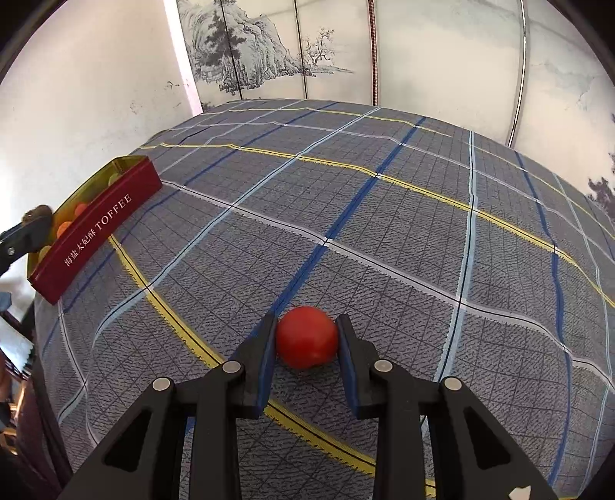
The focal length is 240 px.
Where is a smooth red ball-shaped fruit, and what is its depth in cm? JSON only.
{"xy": [306, 336], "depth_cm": 9.9}
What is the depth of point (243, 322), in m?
0.136
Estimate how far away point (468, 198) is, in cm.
19.4
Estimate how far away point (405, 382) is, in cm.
6.7
